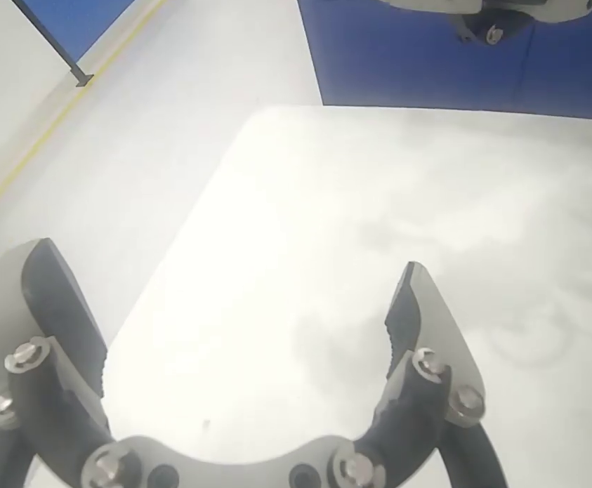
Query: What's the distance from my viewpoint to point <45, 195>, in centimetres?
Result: 189.0 centimetres
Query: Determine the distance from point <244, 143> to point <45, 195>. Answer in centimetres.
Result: 201.0 centimetres
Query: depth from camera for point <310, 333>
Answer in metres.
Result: 0.371 metres
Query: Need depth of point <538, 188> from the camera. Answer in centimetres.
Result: 38.8 centimetres
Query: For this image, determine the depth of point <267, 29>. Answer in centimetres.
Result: 204.1 centimetres
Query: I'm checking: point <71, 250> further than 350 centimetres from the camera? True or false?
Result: false
